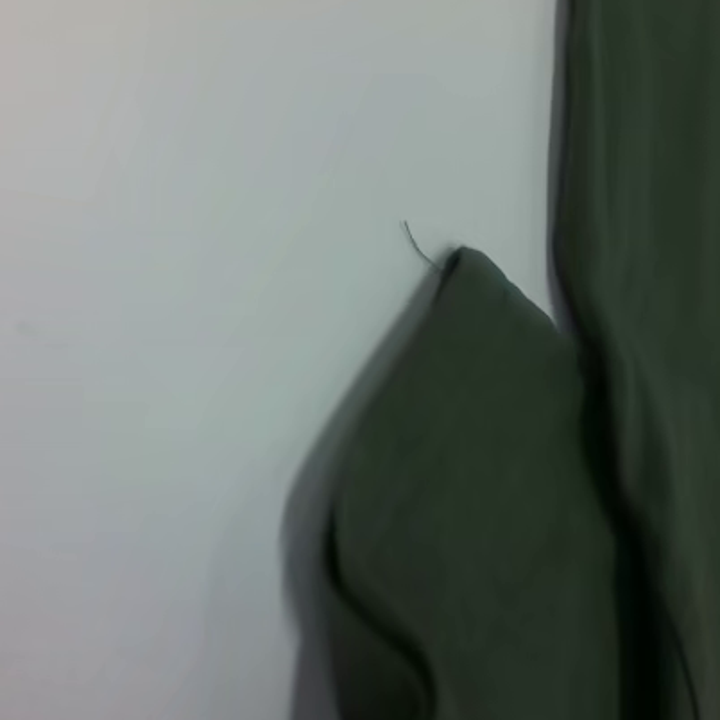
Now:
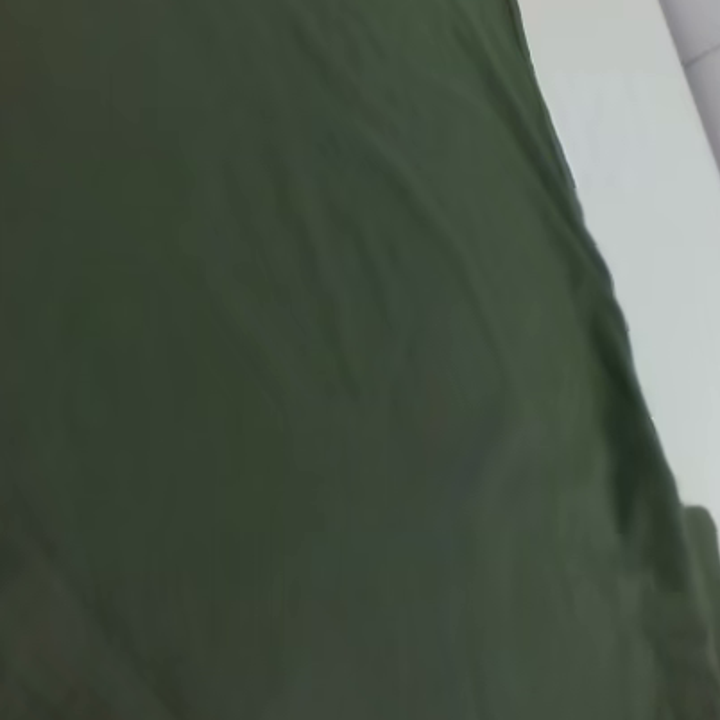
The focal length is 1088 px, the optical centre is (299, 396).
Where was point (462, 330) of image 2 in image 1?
out of view
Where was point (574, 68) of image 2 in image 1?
out of view
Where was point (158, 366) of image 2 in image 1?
out of view
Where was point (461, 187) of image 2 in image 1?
out of view
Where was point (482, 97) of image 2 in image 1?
out of view
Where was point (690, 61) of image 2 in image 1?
out of view
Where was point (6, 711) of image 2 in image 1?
out of view
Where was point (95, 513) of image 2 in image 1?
out of view
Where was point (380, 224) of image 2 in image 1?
out of view
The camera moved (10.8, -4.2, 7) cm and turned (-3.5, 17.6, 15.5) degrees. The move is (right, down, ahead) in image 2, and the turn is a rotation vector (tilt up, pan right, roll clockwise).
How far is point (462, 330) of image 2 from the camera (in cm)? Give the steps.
Match in image 1: out of view, so can't triangulate
Estimated depth ≈ 46.6 cm
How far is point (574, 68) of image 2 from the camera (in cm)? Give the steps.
Match in image 1: out of view, so can't triangulate
Estimated depth ≈ 71.5 cm
